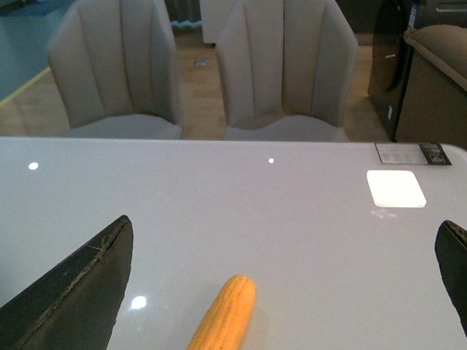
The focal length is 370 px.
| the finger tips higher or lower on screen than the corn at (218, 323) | higher |
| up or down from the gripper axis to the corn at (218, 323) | down |
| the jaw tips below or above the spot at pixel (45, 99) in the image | below |
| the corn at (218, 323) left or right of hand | left |
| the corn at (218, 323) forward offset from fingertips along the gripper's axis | 16.5 centimeters |
